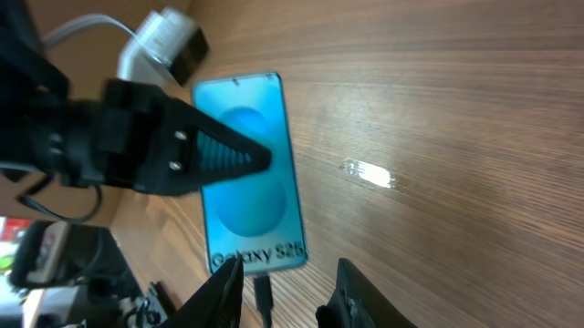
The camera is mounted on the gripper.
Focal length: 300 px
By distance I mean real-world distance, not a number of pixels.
### How far apart, point to point, are pixel x=390, y=261 and pixel x=118, y=60?
approx 83.1 cm

### Which would the camera see as farther away: pixel x=109, y=257 or pixel x=24, y=270?
The farther one is pixel x=109, y=257.

### does pixel x=390, y=261 sit closer to the lens than pixel x=118, y=60 does
Yes or no?
yes

### Depth order question: does pixel x=39, y=228 come after pixel x=67, y=108 going away from the camera? Yes or no?
yes

### Estimate the true distance between pixel x=109, y=257 and pixel x=24, y=270.
I get 35.3 cm.

### i need the depth for pixel x=299, y=264
20.3 cm or so.

